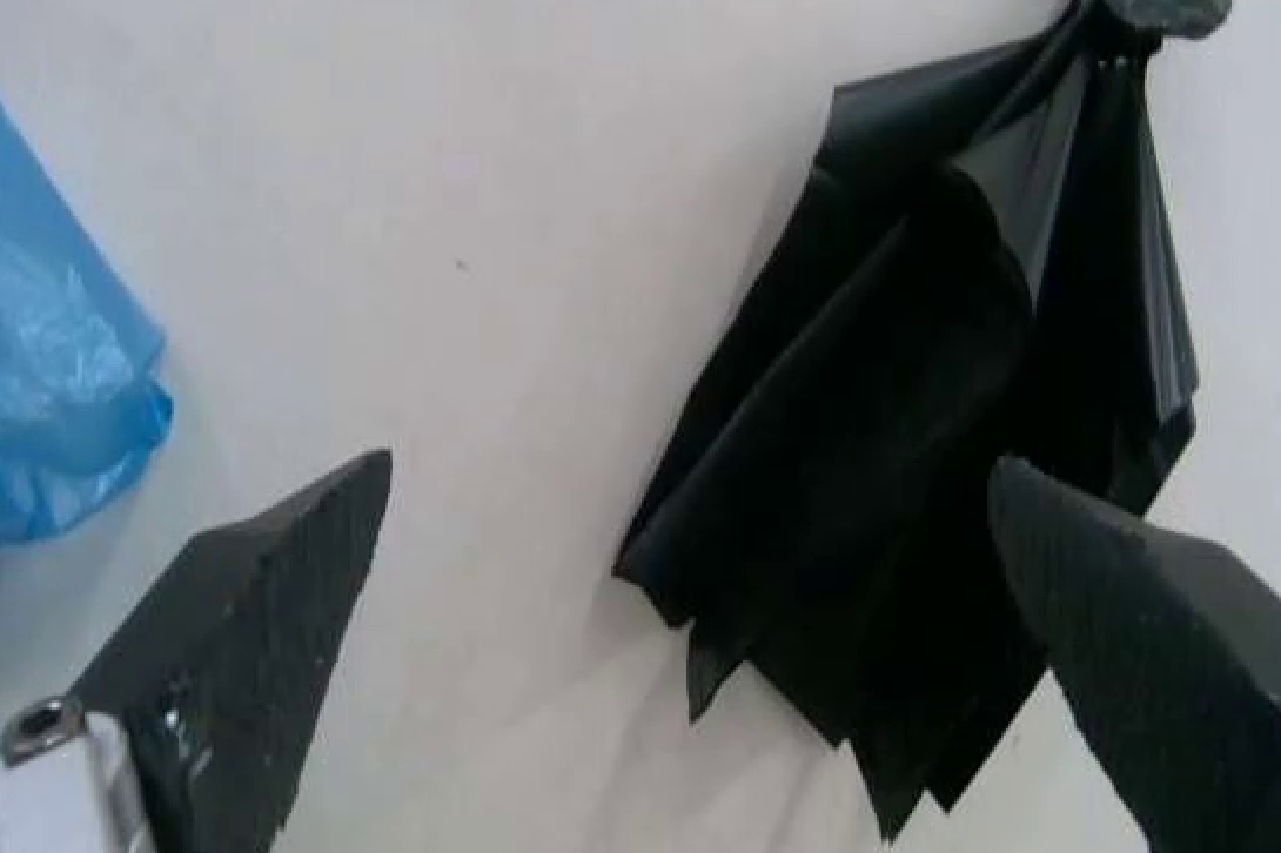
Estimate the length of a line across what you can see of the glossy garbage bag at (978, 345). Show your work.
Physical span: about 27.8 cm
Edges: (777, 247), (1183, 445)
Span in pixels = sqrt((1183 - 777)^2 + (445 - 247)^2) = 452 px
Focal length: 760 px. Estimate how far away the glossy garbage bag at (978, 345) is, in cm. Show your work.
Distance from the camera = focal length * physical span / span in pixels = 760 * 27.8 / 452 = 46.7 cm
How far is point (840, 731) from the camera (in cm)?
59.0
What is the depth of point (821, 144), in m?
0.445
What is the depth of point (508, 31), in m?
0.466
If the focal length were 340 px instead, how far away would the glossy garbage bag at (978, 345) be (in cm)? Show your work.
Distance from the camera = focal length * physical span / span in pixels = 340 * 27.8 / 452 = 20.9 cm
